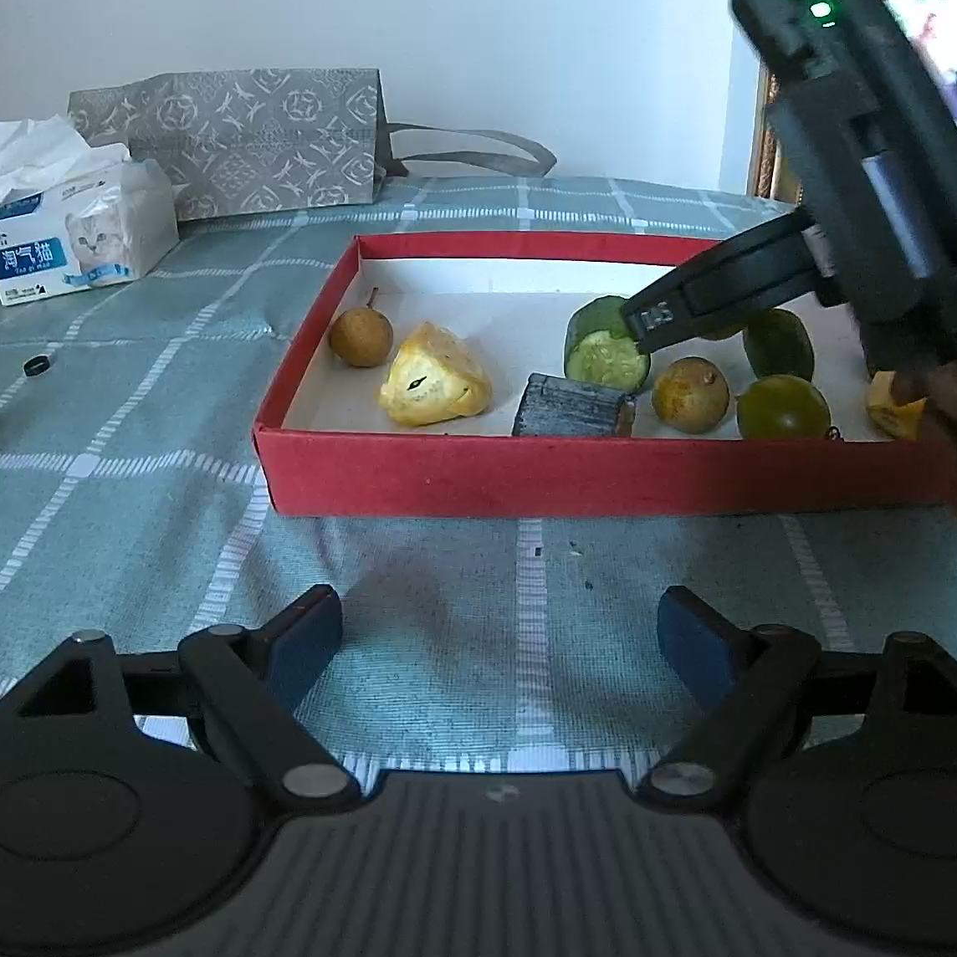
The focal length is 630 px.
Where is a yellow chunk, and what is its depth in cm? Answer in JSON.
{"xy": [433, 388], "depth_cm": 21.5}
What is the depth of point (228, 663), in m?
0.083
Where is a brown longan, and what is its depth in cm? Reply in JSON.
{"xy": [360, 335], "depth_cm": 25.4}
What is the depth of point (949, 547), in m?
0.184
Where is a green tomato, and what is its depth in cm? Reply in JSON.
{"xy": [783, 409], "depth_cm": 20.1}
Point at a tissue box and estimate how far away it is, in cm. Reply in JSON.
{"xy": [76, 233], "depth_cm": 33.4}
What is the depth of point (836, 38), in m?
0.084
